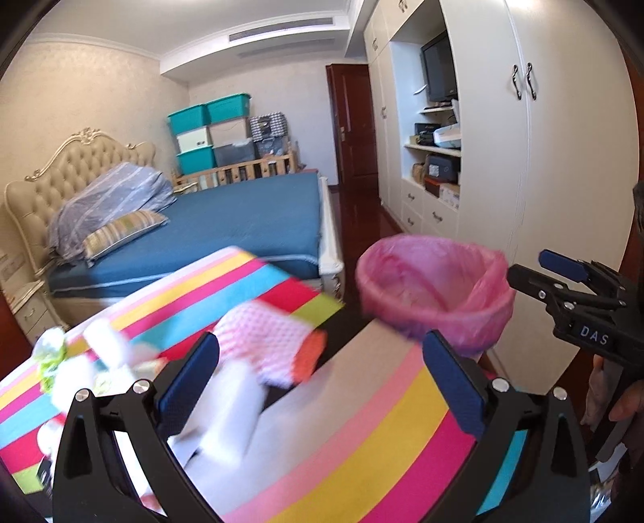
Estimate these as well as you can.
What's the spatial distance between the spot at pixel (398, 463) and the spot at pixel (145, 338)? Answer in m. About 0.343 m
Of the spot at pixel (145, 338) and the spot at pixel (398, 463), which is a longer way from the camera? The spot at pixel (145, 338)
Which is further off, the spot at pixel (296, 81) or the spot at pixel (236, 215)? The spot at pixel (296, 81)
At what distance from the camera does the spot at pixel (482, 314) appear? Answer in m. About 0.225 m
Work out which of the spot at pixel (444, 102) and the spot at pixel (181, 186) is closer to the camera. The spot at pixel (444, 102)
